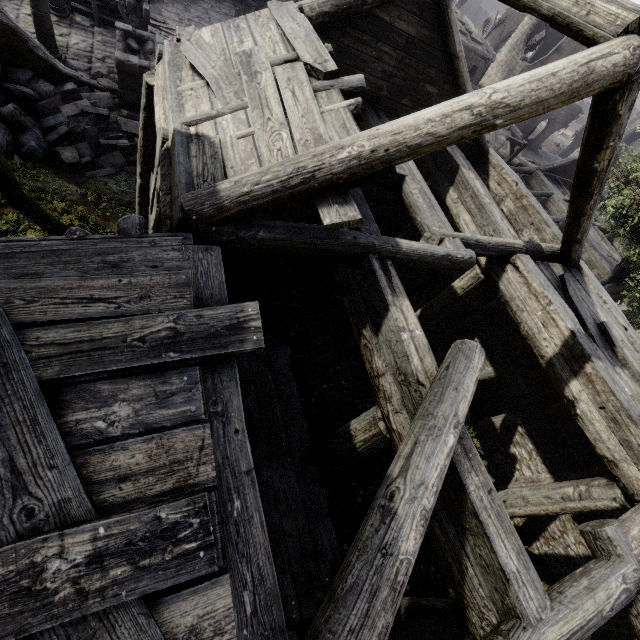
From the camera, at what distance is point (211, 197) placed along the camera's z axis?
136 inches

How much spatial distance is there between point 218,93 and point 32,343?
423 cm

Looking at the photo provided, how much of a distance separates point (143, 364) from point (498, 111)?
4.31m

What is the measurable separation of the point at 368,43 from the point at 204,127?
4.69 metres

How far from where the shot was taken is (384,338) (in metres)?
4.29

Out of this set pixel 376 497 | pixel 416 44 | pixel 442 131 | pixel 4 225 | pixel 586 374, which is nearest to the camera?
pixel 376 497

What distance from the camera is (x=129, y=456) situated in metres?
2.33

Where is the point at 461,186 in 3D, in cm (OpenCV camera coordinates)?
(346, -326, 782)

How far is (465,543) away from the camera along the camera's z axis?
3314 millimetres

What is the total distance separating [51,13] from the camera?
13703 mm

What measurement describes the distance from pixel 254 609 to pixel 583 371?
6.35 metres

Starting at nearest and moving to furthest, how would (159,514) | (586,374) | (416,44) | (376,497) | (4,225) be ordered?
(159,514) → (376,497) → (586,374) → (416,44) → (4,225)

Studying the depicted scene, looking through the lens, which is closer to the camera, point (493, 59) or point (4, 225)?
point (4, 225)

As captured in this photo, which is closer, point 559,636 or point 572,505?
point 559,636

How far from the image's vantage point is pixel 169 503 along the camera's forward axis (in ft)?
7.06

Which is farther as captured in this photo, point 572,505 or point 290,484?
point 572,505

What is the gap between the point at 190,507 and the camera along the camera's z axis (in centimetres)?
219

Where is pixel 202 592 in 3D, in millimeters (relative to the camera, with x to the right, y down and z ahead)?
(-754, 1748, 2053)

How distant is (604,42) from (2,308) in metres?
6.34

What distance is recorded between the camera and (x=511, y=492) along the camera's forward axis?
7.07m

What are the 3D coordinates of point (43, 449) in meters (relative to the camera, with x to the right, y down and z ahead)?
(-1.86, 0.87, 2.16)

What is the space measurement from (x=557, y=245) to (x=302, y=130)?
6936 mm

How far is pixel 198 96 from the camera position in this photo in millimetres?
4855
